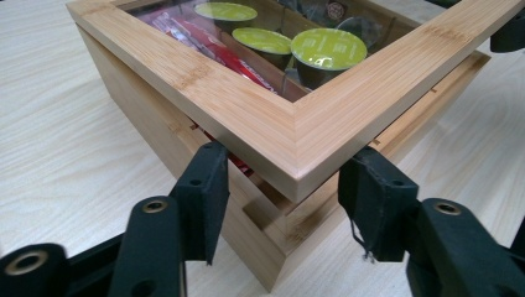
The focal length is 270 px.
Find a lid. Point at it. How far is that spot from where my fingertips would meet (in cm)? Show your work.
Where the fingertips would meet: pixel (285, 166), depth ≈ 11.4 cm
Lid: pixel (328, 48), depth ≈ 18.7 cm
Ahead = object depth - fingertip depth = 18.7 - 11.4 = 7.3 cm
Right of the fingertips ≈ 3.6 cm
Down from the fingertips ≈ -7.7 cm
Straight-line distance = √(ahead² + right² + down²) = √(7.3² + 3.6² + (-7.7)²) = 11.2 cm
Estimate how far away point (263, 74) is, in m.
0.18
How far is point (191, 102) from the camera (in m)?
0.10
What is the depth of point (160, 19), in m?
0.21
